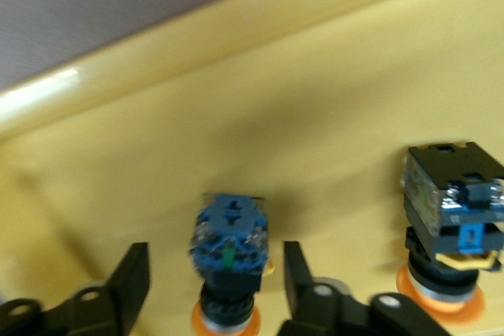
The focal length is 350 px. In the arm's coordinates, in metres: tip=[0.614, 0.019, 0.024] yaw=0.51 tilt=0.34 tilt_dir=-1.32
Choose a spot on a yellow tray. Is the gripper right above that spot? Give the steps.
Yellow tray: at (218, 33)
Going straight down, the gripper lands at: (215, 256)
Gap right in the image: about 0.004 m
Gap up in the image: about 0.101 m
Image right, in the arm's axes = (cos(yaw), sin(yaw)) = (cos(0.51), sin(0.51)) = (0.873, 0.488)
Image up, in the arm's axes = (-sin(yaw), cos(yaw)) = (-0.488, 0.873)
Move = gap right * image right + gap up * image up = 0.004 * (0.873, 0.488) + 0.101 * (-0.488, 0.873) = (-0.046, 0.090) m
Goal = tip + move = (0.614, 0.019) + (-0.046, 0.090) = (0.568, 0.109) m
Distance to move = sqrt((-0.046)^2 + 0.090^2) = 0.101 m
Lined up (within 0.02 m)? 0.101 >= 0.02, so no
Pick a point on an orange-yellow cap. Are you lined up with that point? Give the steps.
Orange-yellow cap: at (228, 266)
Going straight down, the gripper lands at: (215, 256)
Gap right in the image: about 0.006 m
Gap up in the image: about -0.005 m
Image right, in the arm's axes = (cos(yaw), sin(yaw)) = (cos(0.51), sin(0.51)) = (0.873, 0.488)
Image up, in the arm's axes = (-sin(yaw), cos(yaw)) = (-0.488, 0.873)
Move = gap right * image right + gap up * image up = 0.006 * (0.873, 0.488) + (-0.005) * (-0.488, 0.873) = (0.008, -0.001) m
Goal = tip + move = (0.614, 0.019) + (0.008, -0.001) = (0.622, 0.018) m
Distance to move = sqrt(0.008^2 + (-0.001)^2) = 0.008 m
Lined up (within 0.02 m)? 0.008 < 0.02, so yes
